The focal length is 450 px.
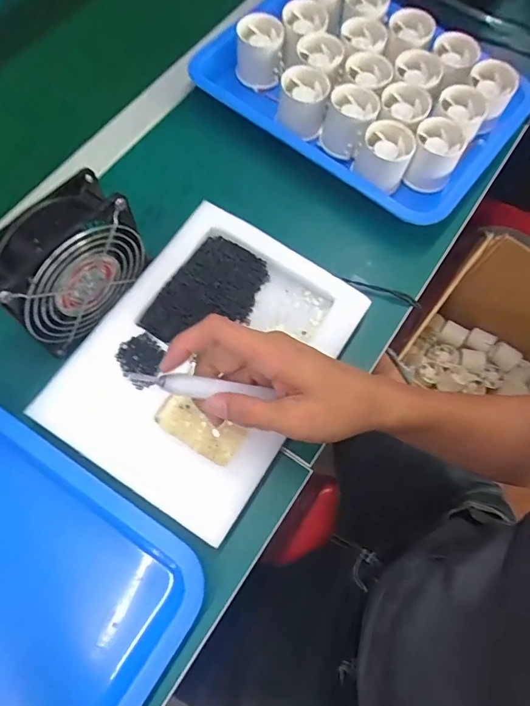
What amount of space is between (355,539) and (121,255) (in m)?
0.400

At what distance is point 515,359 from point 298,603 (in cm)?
86.9

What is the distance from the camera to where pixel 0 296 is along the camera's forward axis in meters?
0.301

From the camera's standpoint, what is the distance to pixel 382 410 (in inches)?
12.41

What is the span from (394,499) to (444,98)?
1.509 feet

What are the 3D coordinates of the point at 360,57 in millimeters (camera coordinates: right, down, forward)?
(106, -331, 504)

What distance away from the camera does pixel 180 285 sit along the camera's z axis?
404 millimetres

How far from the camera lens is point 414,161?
1.510 feet

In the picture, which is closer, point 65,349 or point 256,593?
point 65,349

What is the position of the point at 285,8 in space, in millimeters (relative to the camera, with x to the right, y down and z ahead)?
(23, -386, 503)

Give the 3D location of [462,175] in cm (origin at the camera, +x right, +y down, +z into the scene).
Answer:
(22.4, -20.1, 50.9)

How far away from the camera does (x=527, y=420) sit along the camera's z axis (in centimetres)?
39.0

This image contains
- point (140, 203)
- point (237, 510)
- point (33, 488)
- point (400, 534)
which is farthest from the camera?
point (400, 534)

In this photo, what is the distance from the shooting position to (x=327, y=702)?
18.20 inches

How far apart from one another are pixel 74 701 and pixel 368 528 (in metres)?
0.323

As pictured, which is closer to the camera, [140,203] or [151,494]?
[151,494]

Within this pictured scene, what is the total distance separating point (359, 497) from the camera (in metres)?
0.540

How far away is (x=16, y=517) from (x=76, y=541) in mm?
54

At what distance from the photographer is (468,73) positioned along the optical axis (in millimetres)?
499

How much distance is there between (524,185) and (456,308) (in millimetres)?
291

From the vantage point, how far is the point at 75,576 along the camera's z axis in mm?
385

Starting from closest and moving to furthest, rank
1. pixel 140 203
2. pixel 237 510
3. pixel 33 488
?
pixel 237 510 < pixel 33 488 < pixel 140 203
